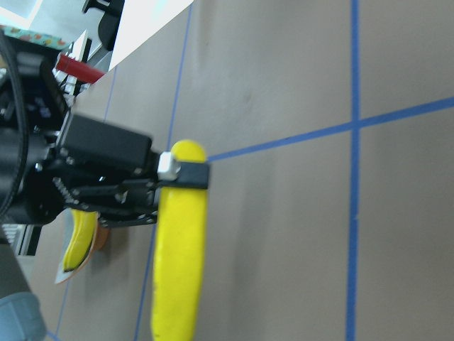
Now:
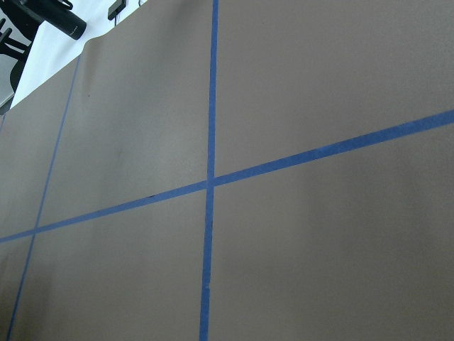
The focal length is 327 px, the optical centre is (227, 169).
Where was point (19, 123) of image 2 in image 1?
[133, 73]
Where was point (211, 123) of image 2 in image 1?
[354, 67]
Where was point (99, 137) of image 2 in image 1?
[223, 84]
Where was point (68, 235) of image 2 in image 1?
hidden
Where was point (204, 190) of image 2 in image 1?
[348, 132]
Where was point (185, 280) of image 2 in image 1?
[329, 212]
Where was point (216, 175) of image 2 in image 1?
[361, 118]
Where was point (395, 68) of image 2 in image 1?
out of view
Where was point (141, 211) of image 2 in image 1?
[276, 151]
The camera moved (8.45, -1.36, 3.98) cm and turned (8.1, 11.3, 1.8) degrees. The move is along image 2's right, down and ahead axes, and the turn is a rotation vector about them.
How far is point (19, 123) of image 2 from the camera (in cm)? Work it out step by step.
Match in image 1: (133, 73)
Lens distortion: small
Without the rotation = (133, 73) rotated by (-8.1, -11.3, -1.8) degrees = (60, 120)
Shift in x = 60 - 19 = 41 px
Pixels from centre = 60 - 227 = -167 px
Depth = (focal length * move right - pixels from centre * move ahead) / shift = (327 * 8.45 - (-167) * 3.98) / 41 = (2763.15 - (-664.66)) / 41 = 3427.81 / 41 = 83.6 cm
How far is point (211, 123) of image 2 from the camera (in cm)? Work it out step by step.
Match in image 1: (354, 67)
Lens distortion: small
Without the rotation = (354, 67) rotated by (-8.1, -11.3, -1.8) degrees = (279, 117)
Shift in x = 279 - 211 = 68 px
Pixels from centre = 279 - 227 = 52 px
Depth = (focal length * move right - pixels from centre * move ahead) / shift = (327 * 8.45 - 52 * 3.98) / 68 = (2763.15 - 206.96) / 68 = 2556.19 / 68 = 37.6 cm
